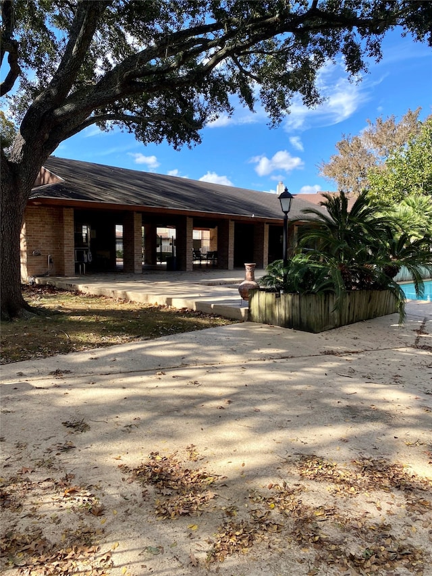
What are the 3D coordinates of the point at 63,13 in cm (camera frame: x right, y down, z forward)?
(-369, -661, 908)

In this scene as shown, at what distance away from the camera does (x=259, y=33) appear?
7551 mm

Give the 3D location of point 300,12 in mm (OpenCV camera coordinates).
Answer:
(1746, -5722, 7816)

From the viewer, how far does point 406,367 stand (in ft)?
15.9

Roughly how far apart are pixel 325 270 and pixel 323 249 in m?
1.34

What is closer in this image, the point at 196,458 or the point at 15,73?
the point at 196,458

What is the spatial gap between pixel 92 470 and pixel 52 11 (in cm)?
1046

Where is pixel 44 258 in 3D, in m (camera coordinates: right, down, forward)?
(-5.94, -1.03, 13.06)

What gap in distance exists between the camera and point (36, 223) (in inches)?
504

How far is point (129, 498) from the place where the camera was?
2180 millimetres

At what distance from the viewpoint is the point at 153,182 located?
727 inches

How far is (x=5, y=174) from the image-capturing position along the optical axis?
6.59 m

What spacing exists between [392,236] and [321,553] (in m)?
7.97

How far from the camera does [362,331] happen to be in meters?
6.90

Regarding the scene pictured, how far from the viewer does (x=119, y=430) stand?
2.97m

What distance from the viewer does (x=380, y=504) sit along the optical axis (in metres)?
2.15

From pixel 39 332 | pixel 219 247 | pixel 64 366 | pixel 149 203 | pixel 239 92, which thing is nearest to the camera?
pixel 64 366

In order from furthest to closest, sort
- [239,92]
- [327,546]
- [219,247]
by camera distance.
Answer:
[219,247]
[239,92]
[327,546]

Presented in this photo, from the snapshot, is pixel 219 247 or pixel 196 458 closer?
pixel 196 458

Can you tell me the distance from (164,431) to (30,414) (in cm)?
119

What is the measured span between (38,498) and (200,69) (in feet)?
26.8

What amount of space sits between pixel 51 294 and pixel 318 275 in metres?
7.30

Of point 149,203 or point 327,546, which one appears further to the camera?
point 149,203
